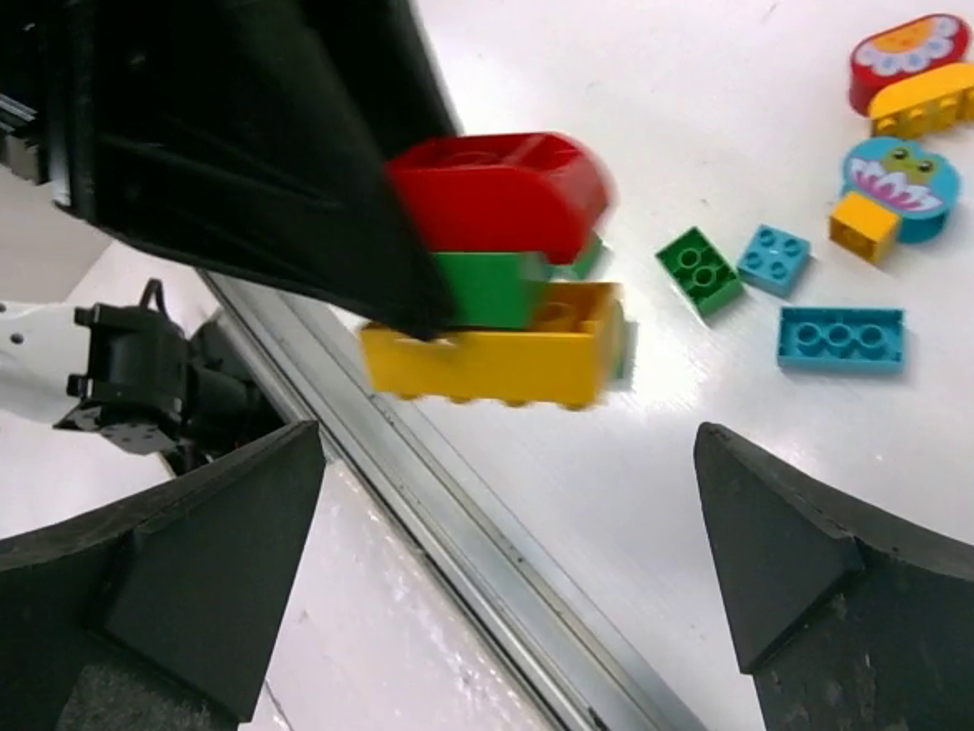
**Question:** Whether the yellow cube located at (866,226) is to the gripper's right. Yes or no?
**Answer:** Yes

**Question:** Quick check: the green block located at (695,266) or the yellow lego located at (562,359), which is closer to the claw?
**Answer:** The yellow lego

**Question:** How far must the jaws travel forward to reach the level of the yellow cube located at (866,226)? A rough figure will do. Spell it out.
**Answer:** Eight inches

